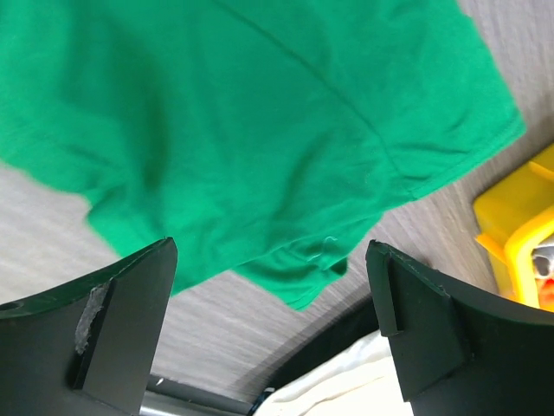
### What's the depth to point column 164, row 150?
The camera is 16.5 centimeters from point column 164, row 150.

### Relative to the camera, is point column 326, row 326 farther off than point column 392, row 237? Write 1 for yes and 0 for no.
1

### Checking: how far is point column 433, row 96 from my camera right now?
Around 17.1 centimeters.

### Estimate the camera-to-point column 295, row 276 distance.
Roughly 22.7 centimeters.

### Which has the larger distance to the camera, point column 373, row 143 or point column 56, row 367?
Point column 373, row 143 is further.

